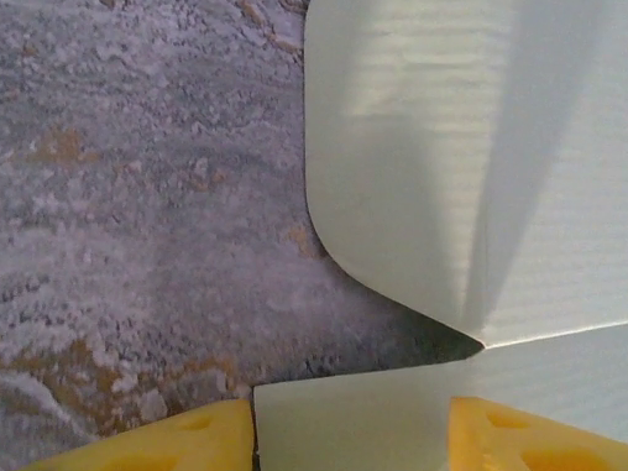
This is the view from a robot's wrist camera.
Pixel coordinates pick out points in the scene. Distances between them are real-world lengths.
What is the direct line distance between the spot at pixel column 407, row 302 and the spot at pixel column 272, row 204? ~40 mm
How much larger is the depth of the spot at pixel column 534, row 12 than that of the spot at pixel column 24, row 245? ~49 mm
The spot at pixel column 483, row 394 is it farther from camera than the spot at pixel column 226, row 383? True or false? true
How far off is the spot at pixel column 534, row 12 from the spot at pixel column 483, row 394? ~106 mm
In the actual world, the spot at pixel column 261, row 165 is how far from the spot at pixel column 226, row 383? ~45 mm
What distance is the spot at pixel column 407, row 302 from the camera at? ~115 mm
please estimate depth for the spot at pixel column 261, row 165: ~101 mm
